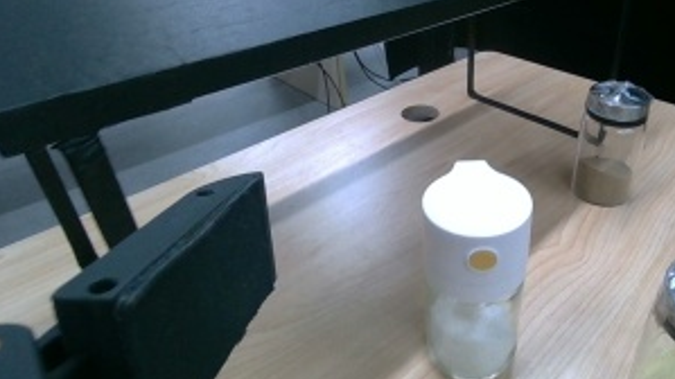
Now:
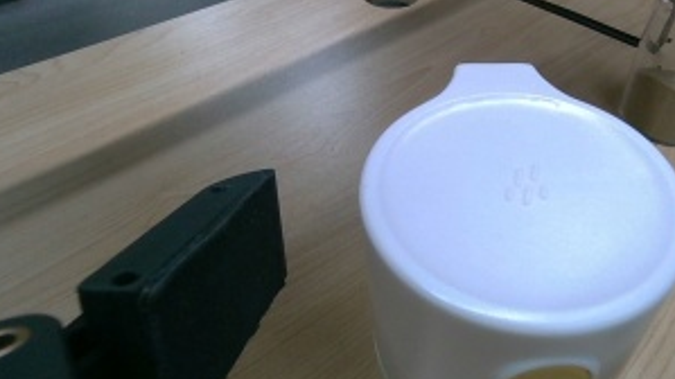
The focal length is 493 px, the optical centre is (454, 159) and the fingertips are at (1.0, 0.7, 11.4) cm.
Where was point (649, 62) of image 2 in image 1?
[592, 152]
